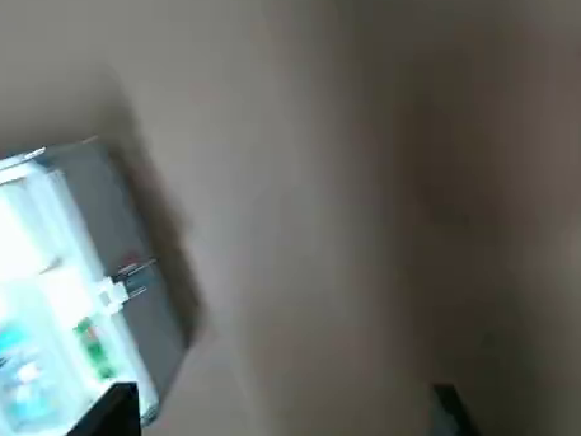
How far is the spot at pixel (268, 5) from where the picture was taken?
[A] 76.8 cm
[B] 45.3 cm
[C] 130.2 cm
B
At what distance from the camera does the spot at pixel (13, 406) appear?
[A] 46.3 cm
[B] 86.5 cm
A
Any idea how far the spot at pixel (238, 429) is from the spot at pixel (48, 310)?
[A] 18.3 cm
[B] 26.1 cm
B
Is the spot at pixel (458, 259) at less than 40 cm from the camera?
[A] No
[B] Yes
A
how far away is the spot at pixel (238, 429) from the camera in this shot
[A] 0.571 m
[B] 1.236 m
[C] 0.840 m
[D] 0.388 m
A
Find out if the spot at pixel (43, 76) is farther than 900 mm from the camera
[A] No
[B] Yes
A
